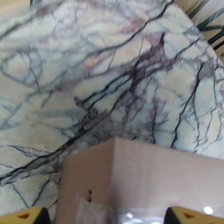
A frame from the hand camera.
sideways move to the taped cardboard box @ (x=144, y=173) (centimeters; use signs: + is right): +2.9
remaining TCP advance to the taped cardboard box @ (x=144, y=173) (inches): 1.2
